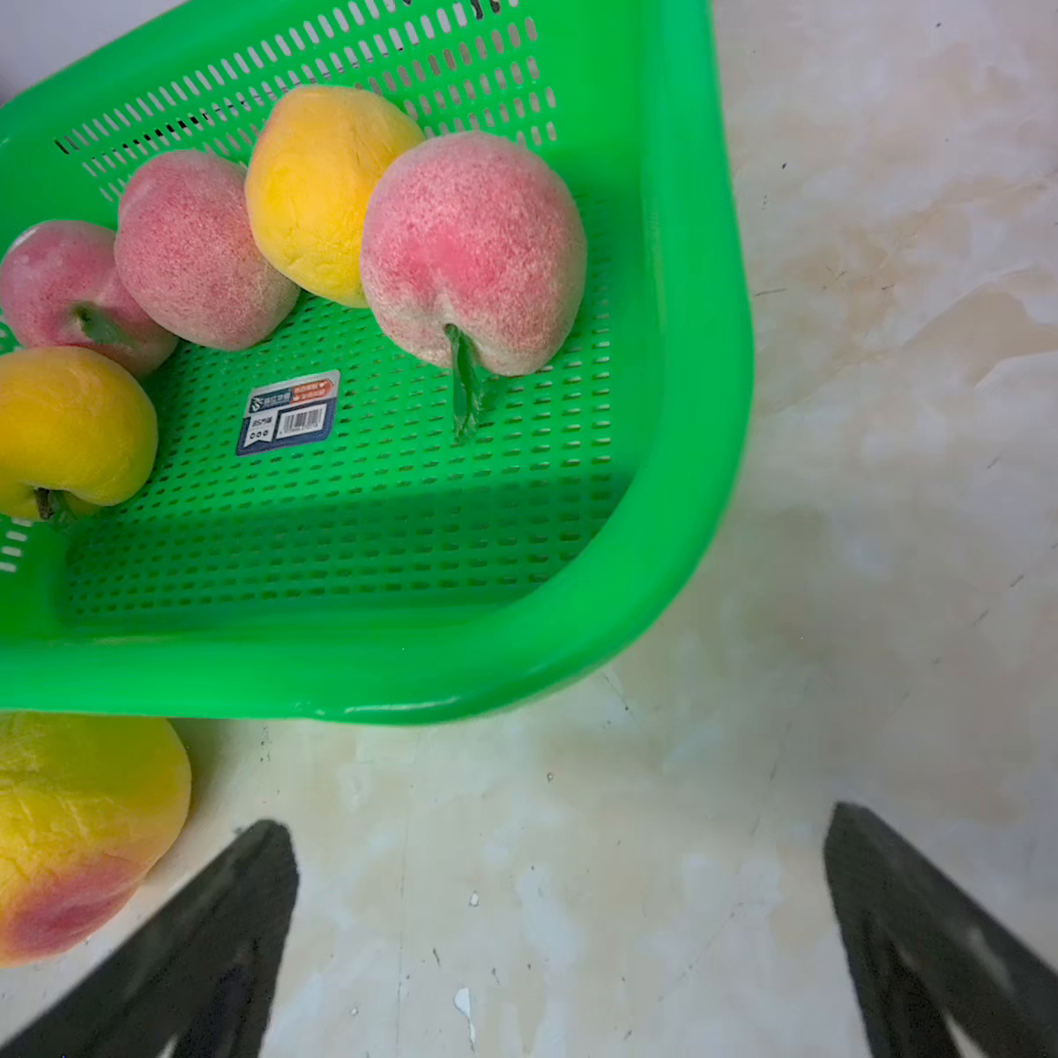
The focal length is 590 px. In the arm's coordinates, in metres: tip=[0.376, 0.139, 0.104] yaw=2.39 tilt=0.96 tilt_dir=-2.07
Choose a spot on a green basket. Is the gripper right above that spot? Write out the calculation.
Green basket: pixel (280, 672)
Spot straight below the gripper: (669, 841)
Offset right in the picture ~ -0.063 m
Offset up in the picture ~ 0.031 m
Picture right, in the arm's axes = (cos(yaw), sin(yaw)) = (cos(2.39), sin(2.39)) = (-0.731, 0.683)
Picture up, in the arm's axes = (-sin(yaw), cos(yaw)) = (-0.683, -0.731)
Move = offset right * picture right + offset up * picture up = -0.063 * (-0.731, 0.683) + 0.031 * (-0.683, -0.731) = (0.025, -0.066) m
Target = tip + move = (0.376, 0.139) + (0.025, -0.066) = (0.401, 0.073) m
Distance to move = sqrt(0.025**2 + (-0.066)**2) = 0.071 m
Lined up (within 0.02 m)? 0.071 >= 0.02, so no
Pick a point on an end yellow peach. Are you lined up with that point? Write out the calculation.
End yellow peach: pixel (47, 429)
Spot straight below the gripper: (669, 841)
Offset right in the picture ~ -0.245 m
Offset up in the picture ~ 0.143 m
Picture right, in the arm's axes = (cos(yaw), sin(yaw)) = (cos(2.39), sin(2.39)) = (-0.731, 0.683)
Picture up, in the arm's axes = (-sin(yaw), cos(yaw)) = (-0.683, -0.731)
Move = offset right * picture right + offset up * picture up = -0.245 * (-0.731, 0.683) + 0.143 * (-0.683, -0.731) = (0.081, -0.272) m
Target = tip + move = (0.376, 0.139) + (0.081, -0.272) = (0.457, -0.133) m
Distance to move = sqrt(0.081**2 + (-0.272)**2) = 0.284 m
Lined up (within 0.02 m)? 0.284 >= 0.02, so no
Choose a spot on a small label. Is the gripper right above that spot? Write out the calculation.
Small label: pixel (289, 412)
Spot straight below the gripper: (669, 841)
Offset right in the picture ~ -0.166 m
Offset up in the picture ~ 0.167 m
Picture right, in the arm's axes = (cos(yaw), sin(yaw)) = (cos(2.39), sin(2.39)) = (-0.731, 0.683)
Picture up, in the arm's axes = (-sin(yaw), cos(yaw)) = (-0.683, -0.731)
Move = offset right * picture right + offset up * picture up = -0.166 * (-0.731, 0.683) + 0.167 * (-0.683, -0.731) = (0.007, -0.235) m
Target = tip + move = (0.376, 0.139) + (0.007, -0.235) = (0.383, -0.096) m
Distance to move = sqrt(0.007**2 + (-0.235)**2) = 0.235 m
Lined up (within 0.02 m)? 0.235 >= 0.02, so no
